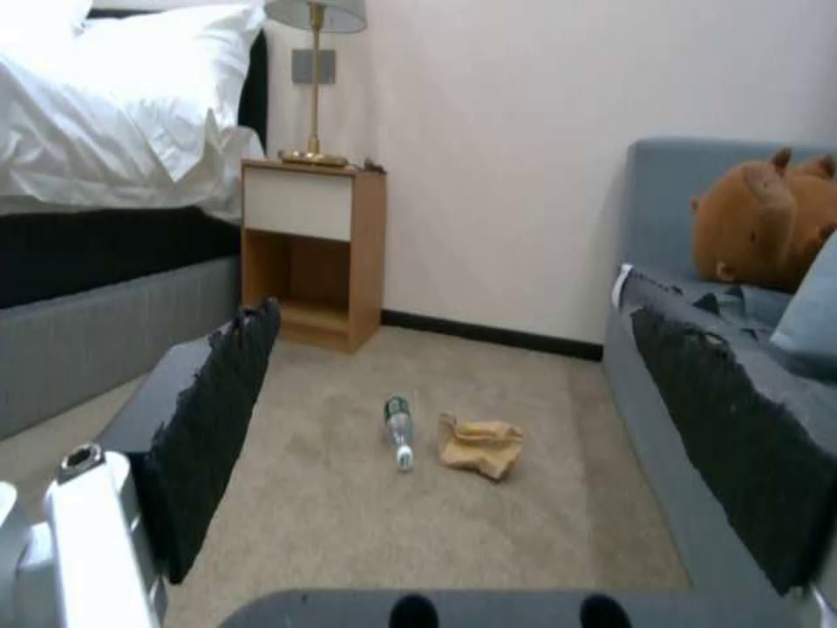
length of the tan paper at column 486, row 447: 17 cm
